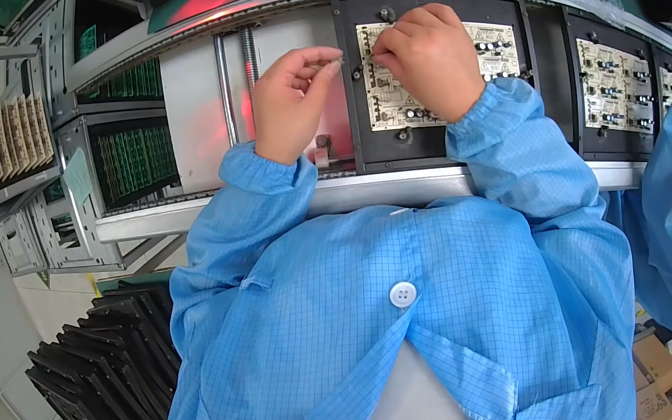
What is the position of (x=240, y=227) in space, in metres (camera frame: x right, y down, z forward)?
(-0.110, 0.020, 0.338)

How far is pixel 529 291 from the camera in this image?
19.2 centimetres

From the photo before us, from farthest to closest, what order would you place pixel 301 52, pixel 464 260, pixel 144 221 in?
pixel 144 221, pixel 301 52, pixel 464 260

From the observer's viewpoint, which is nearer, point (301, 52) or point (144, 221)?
point (301, 52)

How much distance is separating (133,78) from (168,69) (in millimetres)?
248

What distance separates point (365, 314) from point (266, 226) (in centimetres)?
17.8

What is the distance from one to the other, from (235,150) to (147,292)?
1.442 ft

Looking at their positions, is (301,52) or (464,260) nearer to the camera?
(464,260)

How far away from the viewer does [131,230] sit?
0.422 m

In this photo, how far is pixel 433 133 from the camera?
357mm

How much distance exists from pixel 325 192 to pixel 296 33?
0.892ft

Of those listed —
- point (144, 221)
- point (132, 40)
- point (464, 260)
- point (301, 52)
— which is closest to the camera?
point (464, 260)

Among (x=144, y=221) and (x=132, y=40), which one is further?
(x=144, y=221)

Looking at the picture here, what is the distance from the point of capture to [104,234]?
430mm

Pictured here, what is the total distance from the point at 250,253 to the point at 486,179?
289mm

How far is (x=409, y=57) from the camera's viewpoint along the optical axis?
0.826 feet

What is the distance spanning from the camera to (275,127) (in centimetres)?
29.4

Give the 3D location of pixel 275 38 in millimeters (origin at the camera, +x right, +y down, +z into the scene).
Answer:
(-94, -279, 430)

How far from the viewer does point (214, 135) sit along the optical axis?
1.550ft

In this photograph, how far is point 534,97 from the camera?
0.248 meters

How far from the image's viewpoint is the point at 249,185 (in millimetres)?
297

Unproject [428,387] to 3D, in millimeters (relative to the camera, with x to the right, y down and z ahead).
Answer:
(63, 117, 172)

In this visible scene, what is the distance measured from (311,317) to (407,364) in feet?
0.269
